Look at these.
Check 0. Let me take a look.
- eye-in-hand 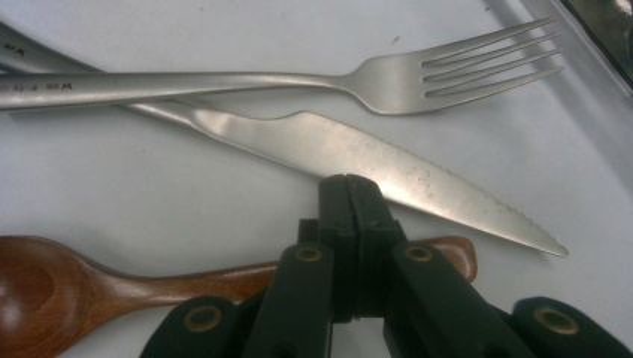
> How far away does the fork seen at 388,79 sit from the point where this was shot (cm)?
11.8 centimeters
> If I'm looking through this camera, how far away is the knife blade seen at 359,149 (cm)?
11.2 centimeters
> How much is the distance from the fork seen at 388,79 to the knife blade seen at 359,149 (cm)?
2.9 centimeters
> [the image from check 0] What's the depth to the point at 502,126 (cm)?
11.6 centimeters
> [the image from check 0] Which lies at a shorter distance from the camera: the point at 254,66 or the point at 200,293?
the point at 200,293
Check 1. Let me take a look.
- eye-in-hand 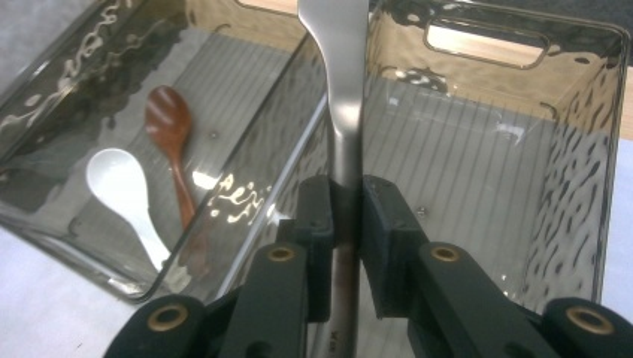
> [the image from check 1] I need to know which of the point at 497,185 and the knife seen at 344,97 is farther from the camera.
the point at 497,185
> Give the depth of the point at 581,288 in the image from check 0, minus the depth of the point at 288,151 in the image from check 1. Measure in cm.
-15.8 centimeters
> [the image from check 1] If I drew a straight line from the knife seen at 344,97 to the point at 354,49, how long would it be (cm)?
1.3 centimeters
